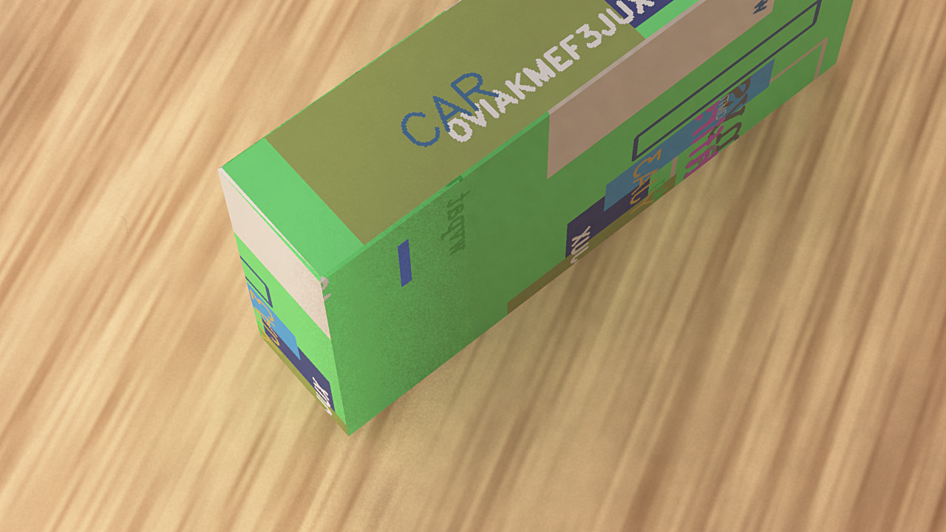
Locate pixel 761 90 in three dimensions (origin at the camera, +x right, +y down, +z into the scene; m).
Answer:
(0.085, -0.051, 0.571)

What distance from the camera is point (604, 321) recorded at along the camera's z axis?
0.560 m

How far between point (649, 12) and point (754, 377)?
118mm

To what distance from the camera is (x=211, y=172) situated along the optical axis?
1.919ft

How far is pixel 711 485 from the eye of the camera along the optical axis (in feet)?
1.761

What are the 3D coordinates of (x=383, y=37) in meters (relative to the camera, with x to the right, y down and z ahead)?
(-0.028, -0.071, 0.606)

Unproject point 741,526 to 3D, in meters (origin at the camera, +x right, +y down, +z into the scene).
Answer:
(0.073, 0.071, 0.531)

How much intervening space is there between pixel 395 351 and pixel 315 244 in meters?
0.067

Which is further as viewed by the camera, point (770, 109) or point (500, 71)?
point (770, 109)

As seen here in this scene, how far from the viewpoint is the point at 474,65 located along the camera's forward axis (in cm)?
48.6

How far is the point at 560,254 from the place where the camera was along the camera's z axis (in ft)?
1.821

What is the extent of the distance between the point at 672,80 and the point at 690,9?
3.0 centimetres

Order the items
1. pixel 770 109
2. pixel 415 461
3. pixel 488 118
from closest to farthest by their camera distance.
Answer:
pixel 488 118
pixel 415 461
pixel 770 109

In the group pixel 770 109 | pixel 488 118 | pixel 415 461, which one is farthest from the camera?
pixel 770 109

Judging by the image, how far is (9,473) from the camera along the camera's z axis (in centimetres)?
54.1

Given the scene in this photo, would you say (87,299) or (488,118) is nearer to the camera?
(488,118)

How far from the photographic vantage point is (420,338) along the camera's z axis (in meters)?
0.528

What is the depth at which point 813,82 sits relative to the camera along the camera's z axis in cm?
59.7

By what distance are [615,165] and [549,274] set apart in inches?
1.71

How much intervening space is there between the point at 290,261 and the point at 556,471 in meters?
0.112

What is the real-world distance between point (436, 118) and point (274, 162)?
0.041m

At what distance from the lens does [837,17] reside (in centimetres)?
57.1
